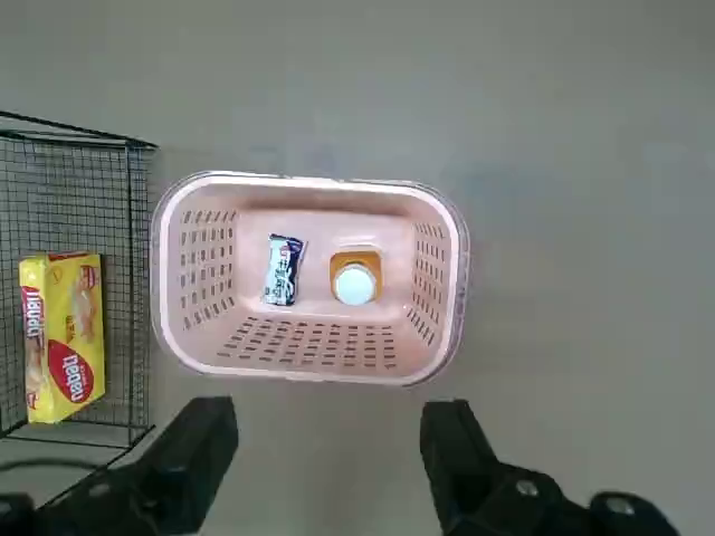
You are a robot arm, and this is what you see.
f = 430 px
**Question:** If a lidar swept both from the same distance, which of the small whitish packet at (286,250) or the pink basket at (215,220) would it hit with fewer beams?
**Answer:** The small whitish packet.

**Question:** Working rightmost-first in the camera view, which should be grasped before the other, the yellow packet at (60,285) or the small whitish packet at (286,250)?
**Answer:** The small whitish packet.

**Question:** Packing a shelf left to right in the order shown in the photo, does the small whitish packet at (286,250) go in before or after the yellow packet at (60,285)?
**Answer:** After.

**Question:** Is the small whitish packet at (286,250) more likely than the pink basket at (215,220) to fit entirely within the robot hand?
**Answer:** Yes.

